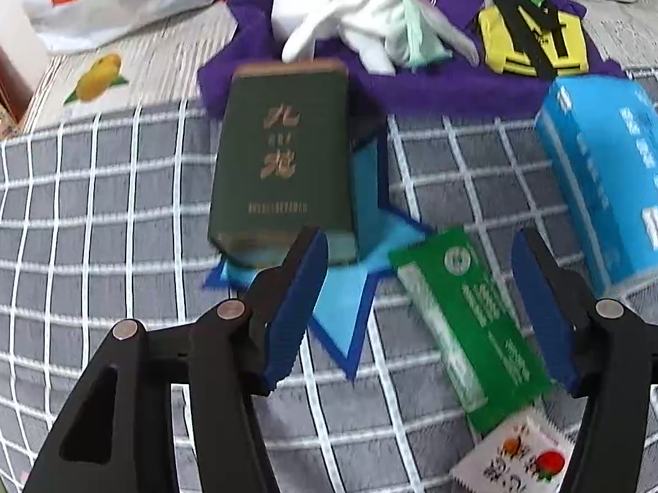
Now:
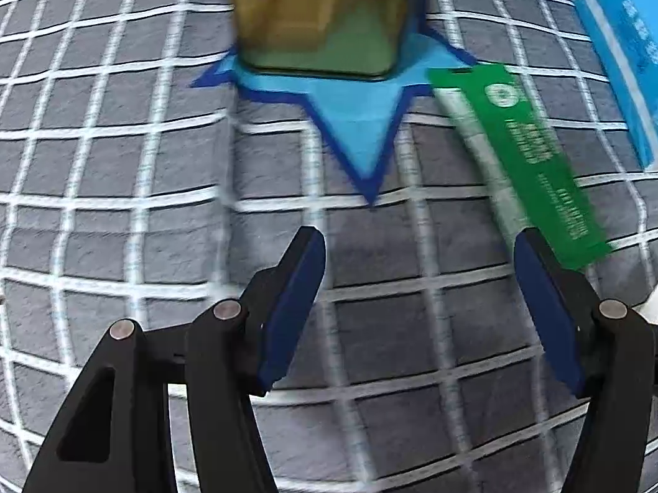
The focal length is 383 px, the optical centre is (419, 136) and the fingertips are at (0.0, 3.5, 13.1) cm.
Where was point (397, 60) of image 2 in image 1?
[358, 255]
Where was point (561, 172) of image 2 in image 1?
[508, 327]
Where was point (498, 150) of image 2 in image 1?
[451, 320]
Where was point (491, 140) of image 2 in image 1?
[444, 312]
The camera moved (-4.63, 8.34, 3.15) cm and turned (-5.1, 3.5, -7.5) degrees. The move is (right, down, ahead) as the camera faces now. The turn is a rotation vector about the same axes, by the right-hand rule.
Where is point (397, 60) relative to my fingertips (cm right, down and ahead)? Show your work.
Same point in image 1: (358, 255)
Lens distortion: small
With the camera's turn undone = (358, 255) rotated by (5.1, -3.5, 7.5) degrees = (323, 210)
Disparity in y = 210 − 60 = 150 px
Pixels from centre = 210 − 136 = 74 px
Depth = (focal length × move down − pixels from centre × move ahead) / disparity = (383 × 8.34 − 74 × 3.15) / 150 = (3194.22 − 233.1) / 150 = 2961.12 / 150 = 19.7 cm
Right of the camera = (x − centre x) × depth / focal length = (397 − 419) × 19.7 / 383 = -1.1 cm
Down from the camera = (y − centre y) × depth / focal length = (60 − 136) × 19.7 / 383 = -3.9 cm
Offset = (right, down, depth) − fingertips = (-1.1, -3.9, 19.7) − (0.0, 3.5, 13.1) = (-1.1, -7.4, 6.6) cm
Between the fingers? no
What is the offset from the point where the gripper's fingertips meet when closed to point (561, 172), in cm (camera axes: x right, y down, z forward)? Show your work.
Same point in image 1: (508, 327)
Lens distortion: too large to triangulate
Depth by eye ≈ 18.8 cm
Right of the camera ≈ 7.3 cm
Down from the camera ≈ 1.8 cm
Offset = (right, down, depth) − fingertips = (7.3, 1.8, 18.8) − (0.0, 3.5, 13.1) = (7.3, -1.7, 5.7) cm
Between the fingers? no
